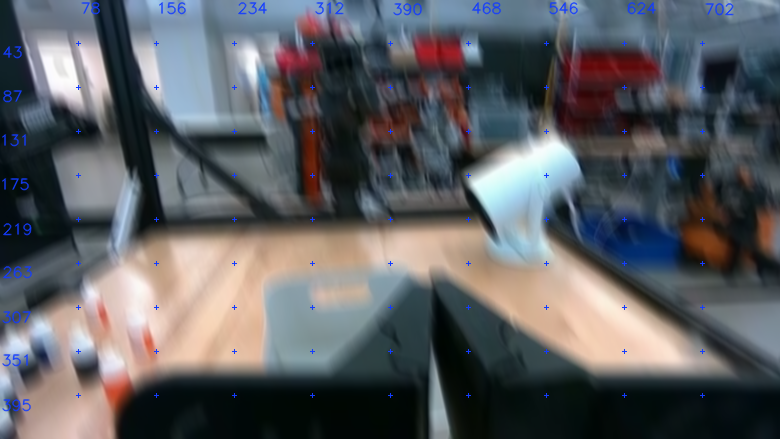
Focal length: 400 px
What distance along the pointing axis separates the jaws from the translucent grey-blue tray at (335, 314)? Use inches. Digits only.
9.2
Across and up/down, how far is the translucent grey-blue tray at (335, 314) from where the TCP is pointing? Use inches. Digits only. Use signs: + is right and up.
(-2.6, -6.4)
